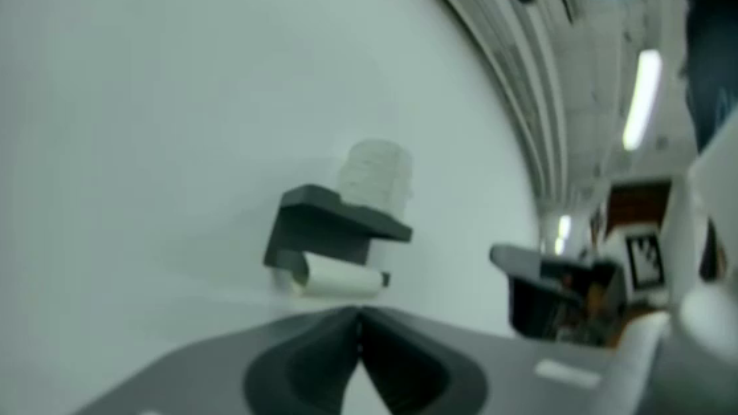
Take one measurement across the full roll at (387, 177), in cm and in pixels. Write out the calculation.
Real size ≈ 9.3 cm
Opposite edges: (345, 164), (410, 185)
Size in pixels = sqrt((410 - 345)^2 + (185 - 164)^2) = 68 px
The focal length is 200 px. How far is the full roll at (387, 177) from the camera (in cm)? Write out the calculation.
Distance from the camera = focal length * real size / size in pixels = 200 * 9.3 / 68 = 27.4 cm
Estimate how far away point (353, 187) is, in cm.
25.1
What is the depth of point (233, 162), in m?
0.226
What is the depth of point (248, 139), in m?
0.237
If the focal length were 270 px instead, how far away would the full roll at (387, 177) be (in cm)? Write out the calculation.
Distance from the camera = focal length * real size / size in pixels = 270 * 9.3 / 68 = 36.9 cm
